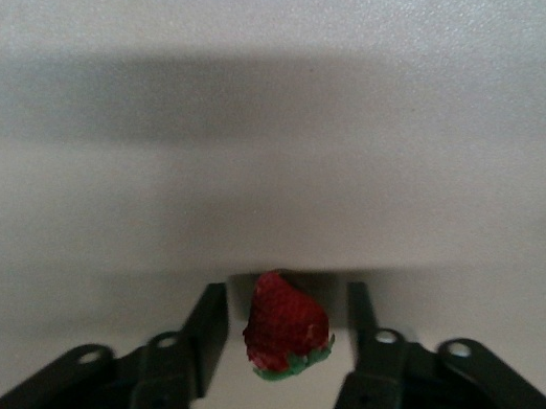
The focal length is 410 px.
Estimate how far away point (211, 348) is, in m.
0.141
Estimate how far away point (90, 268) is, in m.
0.156
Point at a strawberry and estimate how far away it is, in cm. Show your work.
Pixel: (285, 335)
Opposite edges: (258, 278), (304, 369)
Span in pixels = √((304 − 258)² + (369 − 278)²) = 102 px
Actual span ≈ 3.4 cm
Distance = focal length × actual span / span in pixels = 410 × 3.4 / 102 = 13.7 cm
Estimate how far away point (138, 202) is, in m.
0.149
